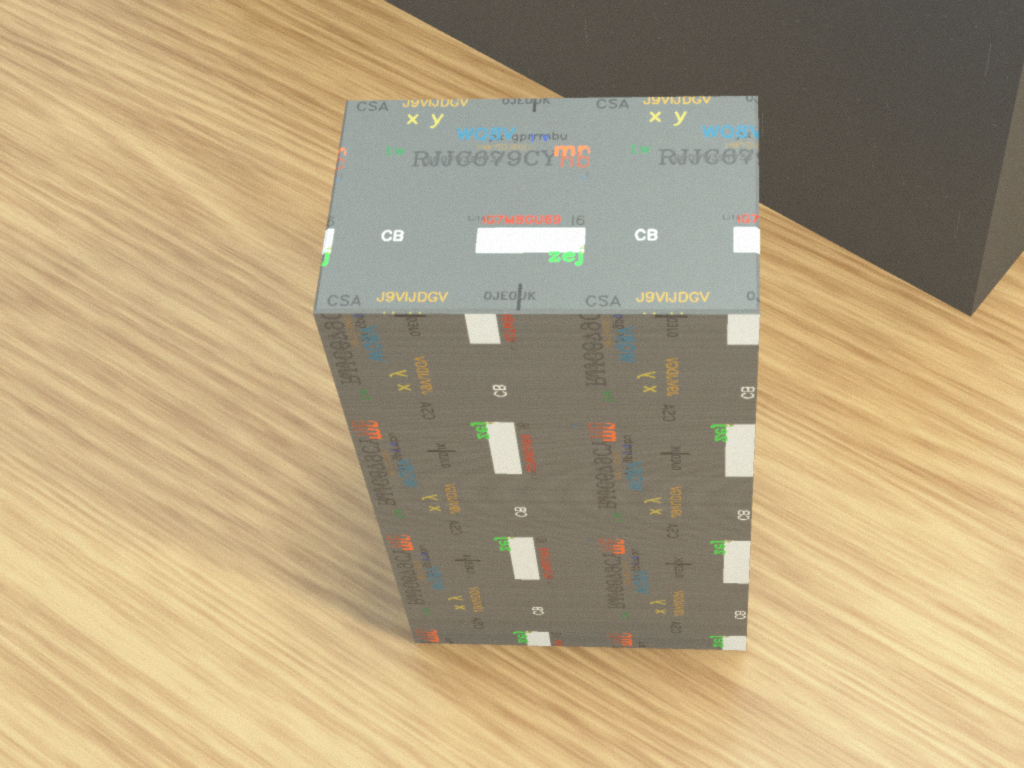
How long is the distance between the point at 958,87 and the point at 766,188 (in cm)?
10.6

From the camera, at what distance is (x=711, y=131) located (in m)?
0.41

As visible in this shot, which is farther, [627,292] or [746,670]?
[746,670]

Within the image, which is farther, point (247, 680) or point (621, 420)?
point (247, 680)

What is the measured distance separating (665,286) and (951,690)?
0.604 ft

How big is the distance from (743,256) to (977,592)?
181mm

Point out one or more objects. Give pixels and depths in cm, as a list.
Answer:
- box (552, 361): 40.0 cm

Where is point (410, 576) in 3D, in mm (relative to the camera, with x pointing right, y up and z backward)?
(-28, -52, -492)

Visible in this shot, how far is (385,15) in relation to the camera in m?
0.67

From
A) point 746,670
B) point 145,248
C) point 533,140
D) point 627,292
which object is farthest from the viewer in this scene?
point 145,248

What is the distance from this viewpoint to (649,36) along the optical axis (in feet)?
1.91

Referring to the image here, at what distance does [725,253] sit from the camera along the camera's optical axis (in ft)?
1.28

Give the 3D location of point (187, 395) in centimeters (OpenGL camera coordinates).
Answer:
(-10.5, -0.4, -58.5)

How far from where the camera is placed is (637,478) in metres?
0.44

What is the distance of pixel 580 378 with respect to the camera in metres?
0.41

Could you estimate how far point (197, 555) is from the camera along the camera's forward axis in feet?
1.81

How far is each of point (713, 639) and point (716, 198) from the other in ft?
0.53

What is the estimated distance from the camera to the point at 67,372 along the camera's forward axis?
0.59 meters
